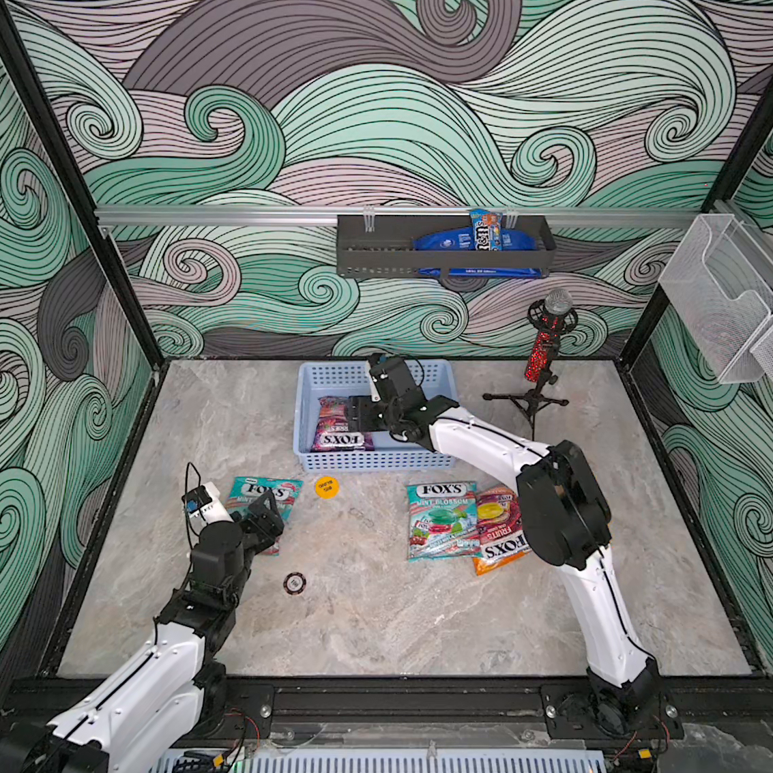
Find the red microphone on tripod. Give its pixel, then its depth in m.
(550, 318), 0.977 m
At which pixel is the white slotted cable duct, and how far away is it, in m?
(168, 767), 0.707 m
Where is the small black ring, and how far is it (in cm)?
(294, 583), 87.8 cm
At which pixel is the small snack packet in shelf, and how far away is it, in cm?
(487, 224), 92.7 cm
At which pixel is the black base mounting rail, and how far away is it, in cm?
(756, 718), 74.9 cm
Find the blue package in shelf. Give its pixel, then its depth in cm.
(454, 239), 94.9 cm
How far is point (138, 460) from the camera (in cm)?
104.6
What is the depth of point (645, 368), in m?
1.219
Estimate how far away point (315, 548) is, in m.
0.920
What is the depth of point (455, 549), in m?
0.893
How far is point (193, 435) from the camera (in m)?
1.092
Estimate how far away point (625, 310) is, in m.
1.168
